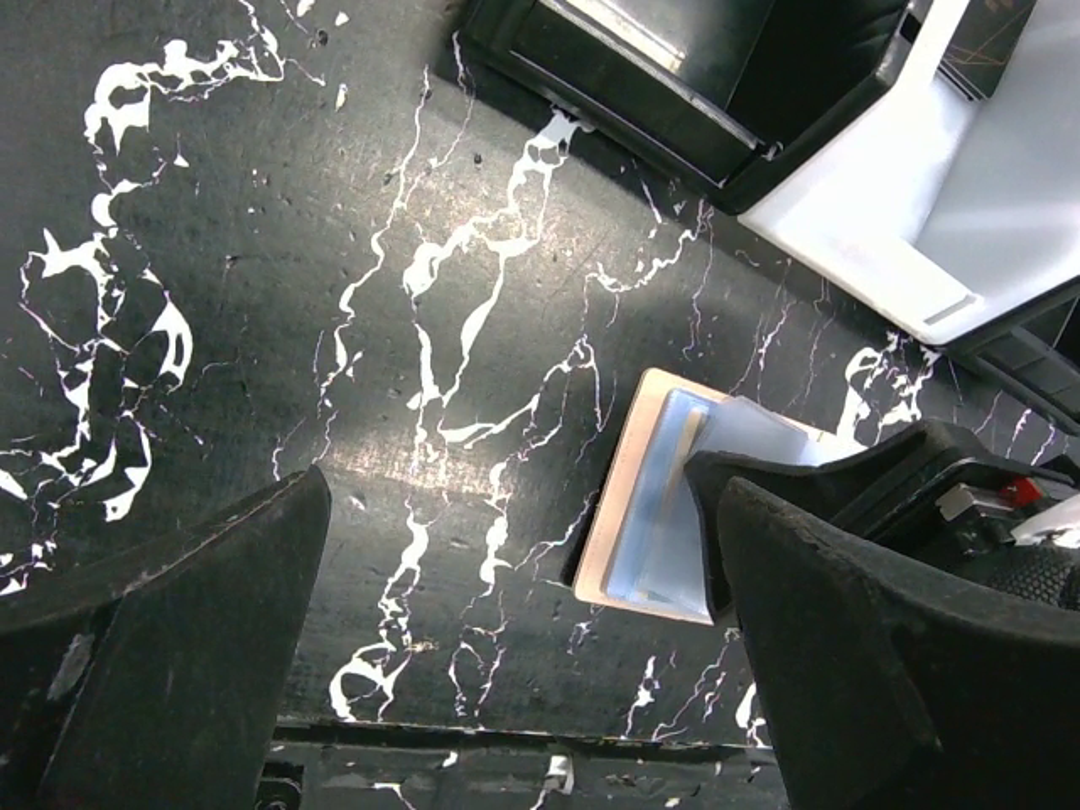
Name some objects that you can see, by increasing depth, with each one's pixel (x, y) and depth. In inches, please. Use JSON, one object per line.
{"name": "black plastic object", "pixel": [728, 98], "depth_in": 10.4}
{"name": "white and black cabinet", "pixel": [922, 157], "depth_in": 11.9}

